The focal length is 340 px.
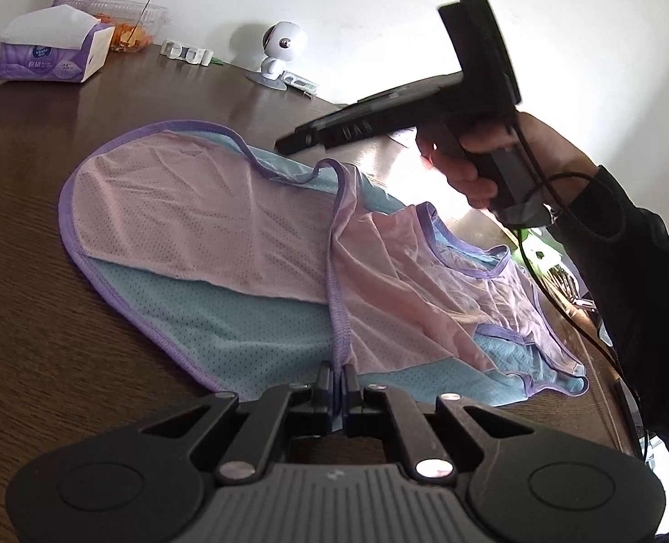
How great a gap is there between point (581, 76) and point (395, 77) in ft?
1.77

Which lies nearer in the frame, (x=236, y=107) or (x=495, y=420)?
(x=495, y=420)

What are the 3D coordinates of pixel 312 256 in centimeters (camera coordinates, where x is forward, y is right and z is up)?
(23.8, -1.5, 1.0)

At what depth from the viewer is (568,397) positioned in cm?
28.4

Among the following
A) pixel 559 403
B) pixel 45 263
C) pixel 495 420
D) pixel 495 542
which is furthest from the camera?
pixel 559 403

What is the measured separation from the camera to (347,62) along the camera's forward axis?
0.63 m

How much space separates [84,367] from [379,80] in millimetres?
744

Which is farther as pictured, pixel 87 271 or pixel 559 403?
pixel 559 403

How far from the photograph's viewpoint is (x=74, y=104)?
0.23 meters

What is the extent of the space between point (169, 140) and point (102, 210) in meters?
0.12

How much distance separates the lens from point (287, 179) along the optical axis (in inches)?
11.52

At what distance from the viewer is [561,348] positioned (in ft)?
1.15

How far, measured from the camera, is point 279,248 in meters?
0.23

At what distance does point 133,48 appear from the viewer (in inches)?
16.55

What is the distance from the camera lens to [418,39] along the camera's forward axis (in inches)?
23.36

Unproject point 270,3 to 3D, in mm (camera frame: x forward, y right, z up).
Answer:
(518, -128, 541)

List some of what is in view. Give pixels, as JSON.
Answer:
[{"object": "brown table", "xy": [35, 299]}, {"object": "dark sleeve", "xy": [646, 272]}]

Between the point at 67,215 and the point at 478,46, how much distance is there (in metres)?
0.26
